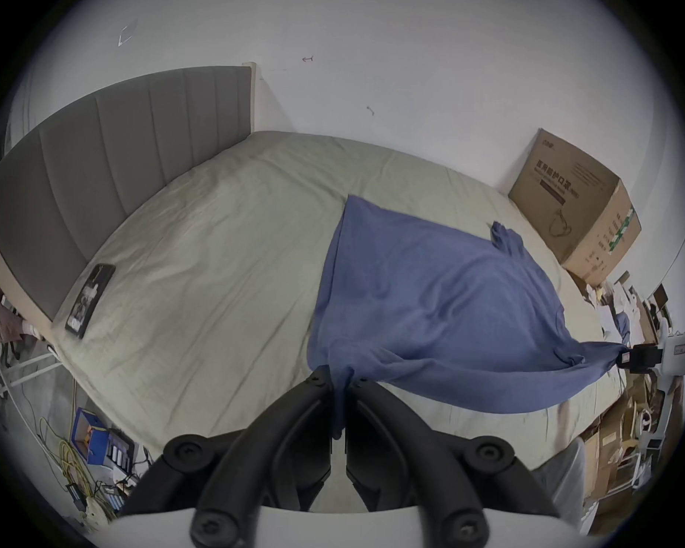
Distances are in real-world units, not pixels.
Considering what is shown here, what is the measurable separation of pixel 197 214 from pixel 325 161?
0.43 meters

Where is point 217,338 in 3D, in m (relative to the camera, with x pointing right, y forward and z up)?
(-0.152, 0.219, -0.078)

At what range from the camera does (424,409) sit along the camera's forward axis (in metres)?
0.20

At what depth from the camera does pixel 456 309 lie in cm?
30.9

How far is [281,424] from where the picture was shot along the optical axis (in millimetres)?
57

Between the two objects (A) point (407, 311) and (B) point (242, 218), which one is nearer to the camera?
(A) point (407, 311)

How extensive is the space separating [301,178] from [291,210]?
0.16 meters

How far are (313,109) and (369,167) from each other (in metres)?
0.52

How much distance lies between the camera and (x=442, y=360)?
0.25 meters

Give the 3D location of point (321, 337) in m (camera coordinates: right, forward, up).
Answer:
(-0.025, 0.245, -0.077)

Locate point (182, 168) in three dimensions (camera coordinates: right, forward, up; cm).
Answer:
(-50.8, 49.2, 33.9)

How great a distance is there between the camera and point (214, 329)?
22.6 centimetres

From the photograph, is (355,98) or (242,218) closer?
(242,218)

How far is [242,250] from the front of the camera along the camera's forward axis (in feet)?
1.05

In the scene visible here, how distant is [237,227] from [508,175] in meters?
1.37

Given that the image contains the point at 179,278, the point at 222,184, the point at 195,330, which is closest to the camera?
the point at 195,330

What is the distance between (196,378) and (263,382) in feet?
0.27

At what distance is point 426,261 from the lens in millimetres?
372

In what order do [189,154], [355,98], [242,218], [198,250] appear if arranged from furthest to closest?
[355,98] → [189,154] → [242,218] → [198,250]

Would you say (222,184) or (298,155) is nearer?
(222,184)

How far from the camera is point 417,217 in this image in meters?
0.47

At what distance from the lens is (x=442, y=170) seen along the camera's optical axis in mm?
841

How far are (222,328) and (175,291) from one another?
0.11 meters
